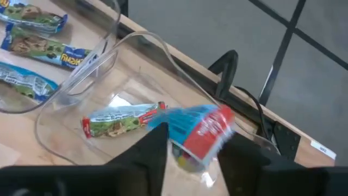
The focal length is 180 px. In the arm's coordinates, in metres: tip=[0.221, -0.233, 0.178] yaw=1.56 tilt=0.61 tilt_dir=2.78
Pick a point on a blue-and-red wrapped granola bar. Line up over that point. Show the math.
Blue-and-red wrapped granola bar: pixel (202, 129)
Where the gripper would land: (191, 128)
Gap right in the picture ≈ -0.001 m
Gap up in the picture ≈ -0.001 m
Picture right, in the arm's axes = (cos(yaw), sin(yaw)) = (cos(1.56), sin(1.56)) = (0.011, 1.000)
Picture up, in the arm's axes = (-sin(yaw), cos(yaw)) = (-1.000, 0.011)
Move = gap right × picture right + gap up × picture up = -0.001 × (0.011, 1.000) + (-0.001) × (-1.000, 0.011) = (0.001, -0.001) m
New position = tip + move = (0.221, -0.233) + (0.001, -0.001) = (0.222, -0.234) m
Distance to move = √(0.001² + (-0.001)²) = 0.001 m
Already lined up (within 0.02 m)? 0.001 < 0.02, so yes
